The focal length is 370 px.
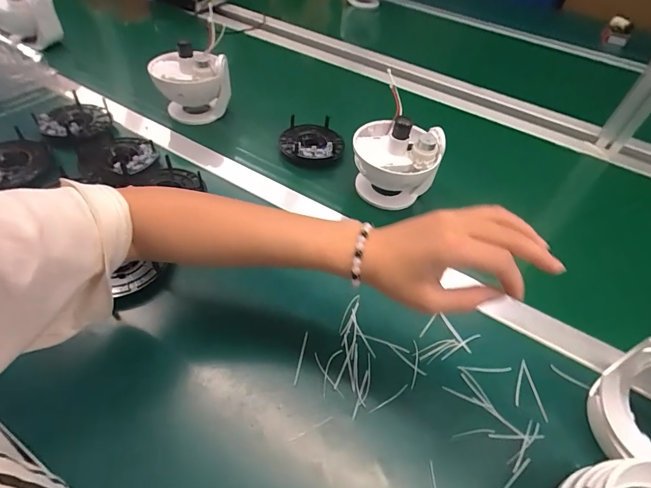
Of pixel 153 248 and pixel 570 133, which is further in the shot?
pixel 570 133

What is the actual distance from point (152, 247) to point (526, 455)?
1.209ft

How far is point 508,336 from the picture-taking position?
39.9cm

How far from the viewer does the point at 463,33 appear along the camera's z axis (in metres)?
1.187

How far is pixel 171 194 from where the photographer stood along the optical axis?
0.960 ft

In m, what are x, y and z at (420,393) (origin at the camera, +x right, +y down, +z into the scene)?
(0.090, 0.143, 0.351)

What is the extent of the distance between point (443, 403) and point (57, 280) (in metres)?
0.332

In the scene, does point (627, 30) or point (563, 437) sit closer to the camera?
point (563, 437)

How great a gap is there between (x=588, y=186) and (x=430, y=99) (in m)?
0.372

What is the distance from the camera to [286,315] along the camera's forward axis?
405mm

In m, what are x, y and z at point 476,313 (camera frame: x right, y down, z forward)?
(0.170, 0.078, 0.415)

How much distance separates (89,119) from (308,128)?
34.0cm

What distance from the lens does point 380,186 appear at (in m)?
0.503

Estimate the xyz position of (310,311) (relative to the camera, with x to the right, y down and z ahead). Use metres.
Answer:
(-0.017, 0.074, 0.407)

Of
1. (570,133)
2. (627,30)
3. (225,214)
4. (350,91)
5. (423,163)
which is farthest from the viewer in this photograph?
(627,30)

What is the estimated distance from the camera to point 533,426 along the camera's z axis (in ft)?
1.119

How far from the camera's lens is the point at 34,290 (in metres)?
0.237

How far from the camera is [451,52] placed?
1.255 meters

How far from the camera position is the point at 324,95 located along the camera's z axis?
1014 millimetres

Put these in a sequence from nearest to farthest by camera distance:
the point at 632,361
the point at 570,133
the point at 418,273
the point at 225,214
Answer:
1. the point at 418,273
2. the point at 225,214
3. the point at 632,361
4. the point at 570,133

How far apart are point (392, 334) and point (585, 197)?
0.643 meters

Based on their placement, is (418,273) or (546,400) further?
(546,400)

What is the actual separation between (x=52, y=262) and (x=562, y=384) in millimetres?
448
